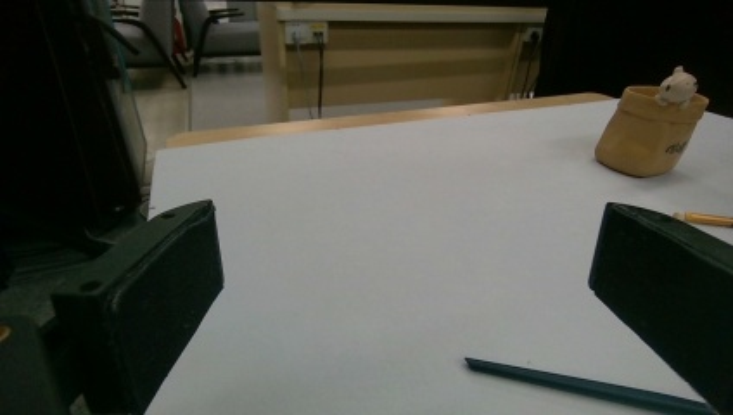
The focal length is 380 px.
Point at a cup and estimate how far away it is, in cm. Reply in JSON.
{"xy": [650, 128], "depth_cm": 36.2}
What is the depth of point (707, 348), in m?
0.068
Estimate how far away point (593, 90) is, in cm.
136.3
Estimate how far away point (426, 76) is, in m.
1.775
